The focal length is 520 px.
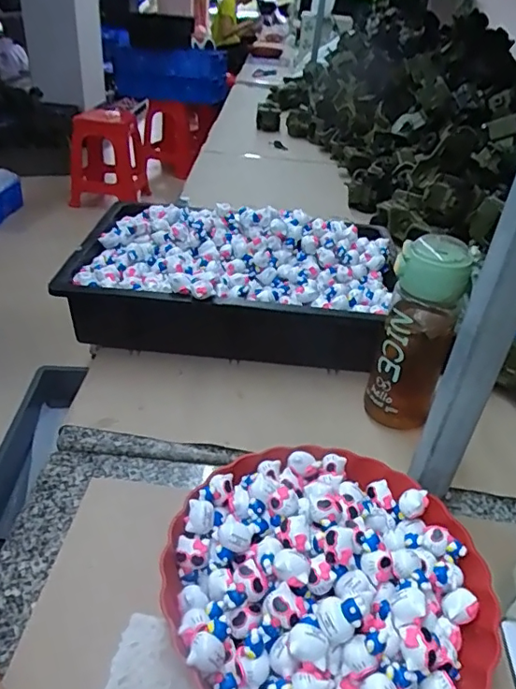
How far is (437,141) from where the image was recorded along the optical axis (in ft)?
3.951

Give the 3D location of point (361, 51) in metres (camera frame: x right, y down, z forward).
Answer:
(0.402, -1.136, 2.035)

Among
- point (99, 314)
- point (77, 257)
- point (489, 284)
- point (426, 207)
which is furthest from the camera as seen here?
point (426, 207)

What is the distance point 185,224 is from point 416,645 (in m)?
0.633

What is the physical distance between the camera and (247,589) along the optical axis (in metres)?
0.373

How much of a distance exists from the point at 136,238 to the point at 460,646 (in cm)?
65.8

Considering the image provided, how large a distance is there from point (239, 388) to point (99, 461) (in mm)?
194

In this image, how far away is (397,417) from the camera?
61.6cm

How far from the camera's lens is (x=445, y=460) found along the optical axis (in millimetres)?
465

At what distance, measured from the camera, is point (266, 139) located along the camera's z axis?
6.542ft

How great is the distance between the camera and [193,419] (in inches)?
25.23

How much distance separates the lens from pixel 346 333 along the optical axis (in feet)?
2.112

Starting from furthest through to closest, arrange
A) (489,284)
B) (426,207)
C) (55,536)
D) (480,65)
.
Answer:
(480,65), (426,207), (55,536), (489,284)

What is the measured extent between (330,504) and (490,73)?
4.480 feet

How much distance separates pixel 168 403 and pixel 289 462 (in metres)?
0.223

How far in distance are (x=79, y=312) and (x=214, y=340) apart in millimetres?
169

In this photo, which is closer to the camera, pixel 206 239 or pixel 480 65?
pixel 206 239

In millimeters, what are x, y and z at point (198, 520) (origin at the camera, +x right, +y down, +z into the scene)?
(-48, 143, 425)

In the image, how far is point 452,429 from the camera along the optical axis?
0.446 meters

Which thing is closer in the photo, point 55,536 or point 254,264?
point 55,536

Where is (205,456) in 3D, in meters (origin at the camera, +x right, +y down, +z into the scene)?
(-0.056, 0.118, 0.551)

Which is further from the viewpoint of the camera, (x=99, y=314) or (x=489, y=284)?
(x=99, y=314)

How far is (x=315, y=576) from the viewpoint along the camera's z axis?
0.370m
